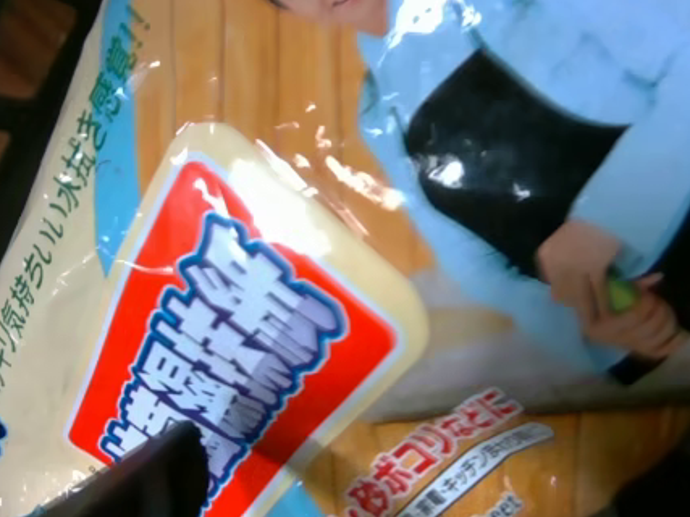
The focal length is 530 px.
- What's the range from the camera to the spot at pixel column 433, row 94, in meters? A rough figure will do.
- Roughly 0.07 meters.
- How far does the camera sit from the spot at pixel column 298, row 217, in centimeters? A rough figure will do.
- Somewhere near 8 centimeters.
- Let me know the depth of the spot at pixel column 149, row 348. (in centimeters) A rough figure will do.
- 10 centimeters from the camera.
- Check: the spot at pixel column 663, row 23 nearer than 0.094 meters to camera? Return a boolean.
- true
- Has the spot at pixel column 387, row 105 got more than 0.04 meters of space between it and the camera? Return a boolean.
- true
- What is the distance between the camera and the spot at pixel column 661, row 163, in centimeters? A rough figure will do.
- I'd say 6 centimeters.
